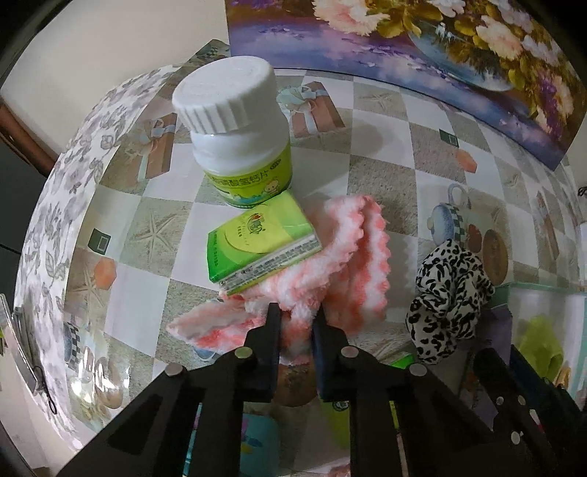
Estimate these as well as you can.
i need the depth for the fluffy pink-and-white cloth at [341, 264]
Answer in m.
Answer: 0.126
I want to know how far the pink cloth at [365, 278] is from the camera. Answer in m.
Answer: 0.130
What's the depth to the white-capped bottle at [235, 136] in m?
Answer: 0.092
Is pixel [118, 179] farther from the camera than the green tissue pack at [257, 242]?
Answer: yes
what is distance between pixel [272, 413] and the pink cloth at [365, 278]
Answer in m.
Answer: 0.114
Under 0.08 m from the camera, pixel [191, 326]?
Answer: no
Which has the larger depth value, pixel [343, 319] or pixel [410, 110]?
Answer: pixel [410, 110]
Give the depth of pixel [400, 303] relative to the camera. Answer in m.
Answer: 0.146
